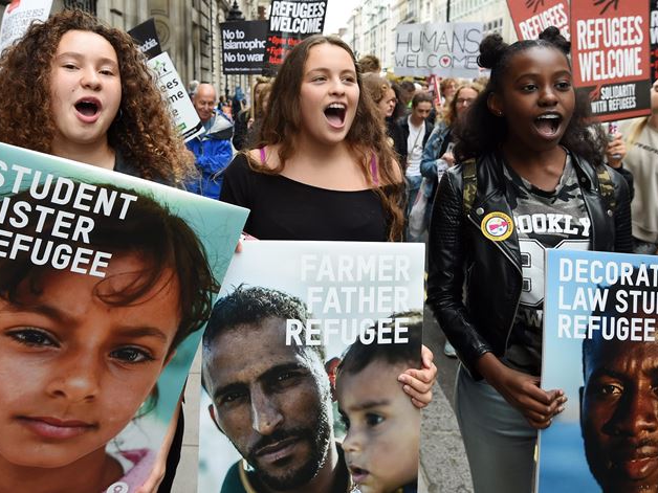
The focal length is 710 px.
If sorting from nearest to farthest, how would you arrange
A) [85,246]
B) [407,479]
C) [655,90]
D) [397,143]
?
[85,246] → [407,479] → [655,90] → [397,143]

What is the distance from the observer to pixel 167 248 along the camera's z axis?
1736 millimetres

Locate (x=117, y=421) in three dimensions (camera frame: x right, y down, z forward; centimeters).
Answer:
(-51, 43, 172)

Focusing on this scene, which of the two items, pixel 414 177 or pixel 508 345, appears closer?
pixel 508 345

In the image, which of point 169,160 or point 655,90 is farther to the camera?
point 655,90

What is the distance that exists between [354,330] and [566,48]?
117 cm

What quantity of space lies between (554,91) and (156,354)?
140 cm

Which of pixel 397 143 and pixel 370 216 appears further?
pixel 397 143

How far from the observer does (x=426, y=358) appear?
6.65 ft

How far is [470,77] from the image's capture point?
11.5 metres

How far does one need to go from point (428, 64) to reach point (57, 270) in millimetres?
10403

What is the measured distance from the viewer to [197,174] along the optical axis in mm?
2536

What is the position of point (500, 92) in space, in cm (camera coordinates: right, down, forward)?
(55, -49, 229)

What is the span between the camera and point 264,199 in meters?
2.25

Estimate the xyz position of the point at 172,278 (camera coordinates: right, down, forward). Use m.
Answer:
(-0.39, 0.08, 1.75)

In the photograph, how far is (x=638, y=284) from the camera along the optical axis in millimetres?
2049

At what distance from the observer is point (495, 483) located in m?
2.35

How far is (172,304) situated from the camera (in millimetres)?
1753

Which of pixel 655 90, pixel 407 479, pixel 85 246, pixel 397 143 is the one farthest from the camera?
pixel 397 143

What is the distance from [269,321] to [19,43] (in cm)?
111

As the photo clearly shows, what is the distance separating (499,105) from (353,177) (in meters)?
0.53

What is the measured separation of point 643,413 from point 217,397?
1.19 m

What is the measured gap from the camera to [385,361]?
1.97m
